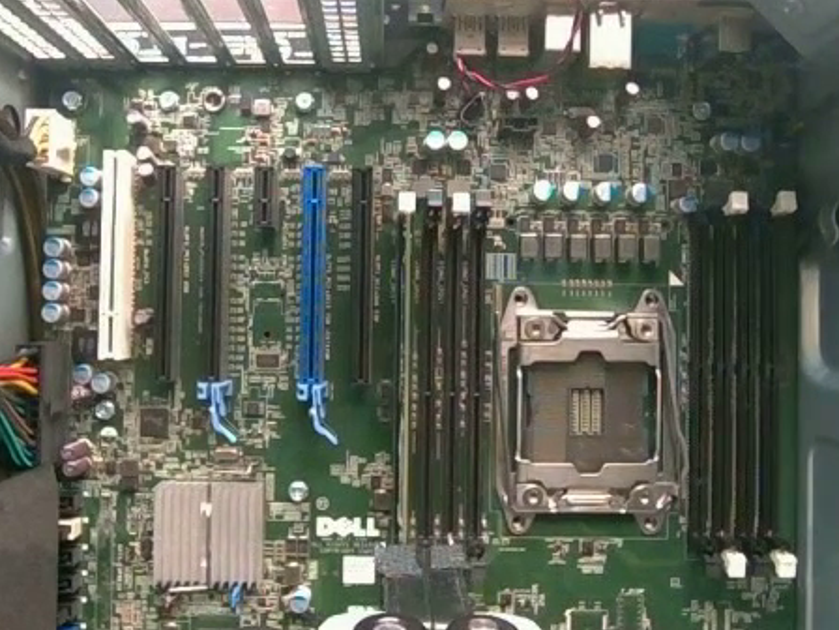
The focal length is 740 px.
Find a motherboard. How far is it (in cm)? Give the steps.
Position in the image: (433, 349)
Opposite edges: (75, 358), (794, 354)
Size in pixels = √((794 - 75)² + (358 - 354)²) = 719 px
Actual size ≈ 30.6 cm
Depth = focal length × actual size / size in pixels = 740 × 30.6 / 719 = 31.5 cm
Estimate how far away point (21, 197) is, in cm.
30.1
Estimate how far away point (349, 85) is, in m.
0.317
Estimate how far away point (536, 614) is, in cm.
31.0
